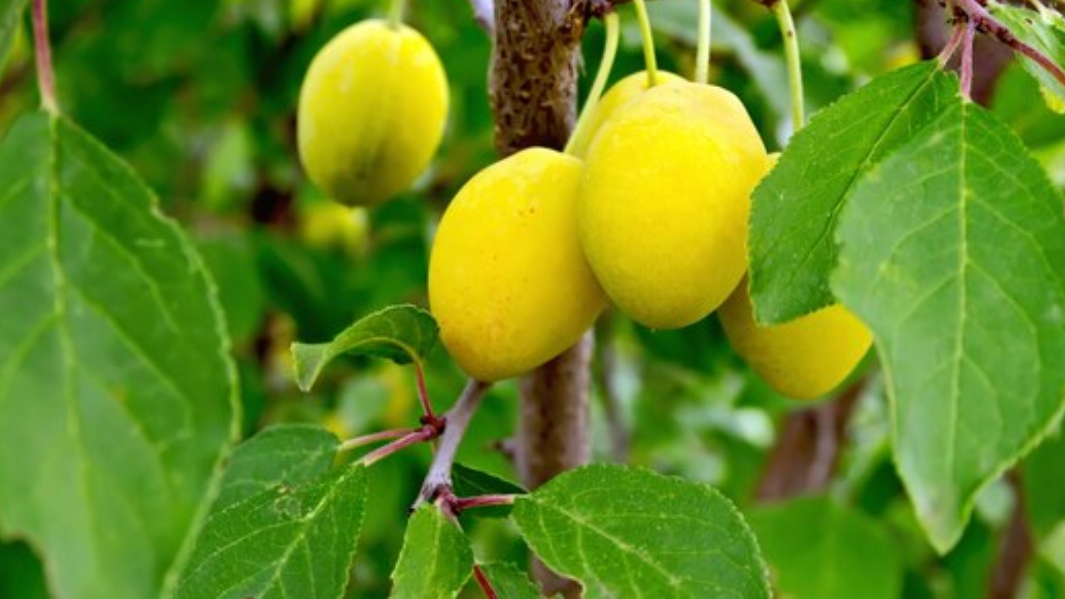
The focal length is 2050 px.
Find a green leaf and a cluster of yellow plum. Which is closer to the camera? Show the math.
Green leaf: pixel (969, 305), depth ≈ 28.9 cm
Cluster of yellow plum: pixel (623, 241), depth ≈ 33.8 cm
Depths: 28.9 < 33.8
Answer: green leaf
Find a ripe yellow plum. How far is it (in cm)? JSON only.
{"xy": [670, 202], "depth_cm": 33.8}
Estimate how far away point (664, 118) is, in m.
0.34
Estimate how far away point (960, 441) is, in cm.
28.0
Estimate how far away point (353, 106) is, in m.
0.43
